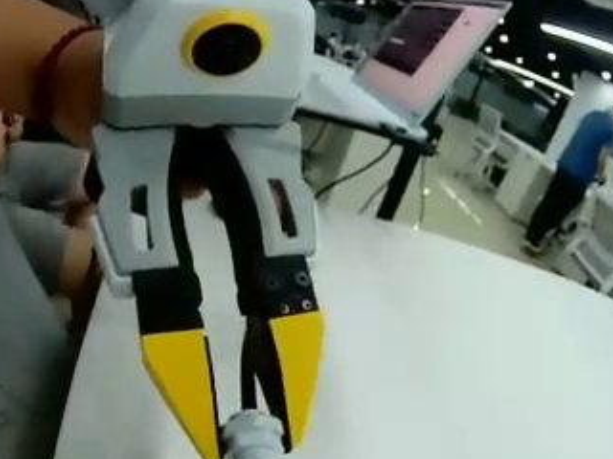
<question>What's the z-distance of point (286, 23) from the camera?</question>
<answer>12.9 cm</answer>
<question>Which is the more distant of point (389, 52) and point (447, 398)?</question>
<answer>point (389, 52)</answer>
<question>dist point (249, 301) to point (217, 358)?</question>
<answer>17.1 cm</answer>
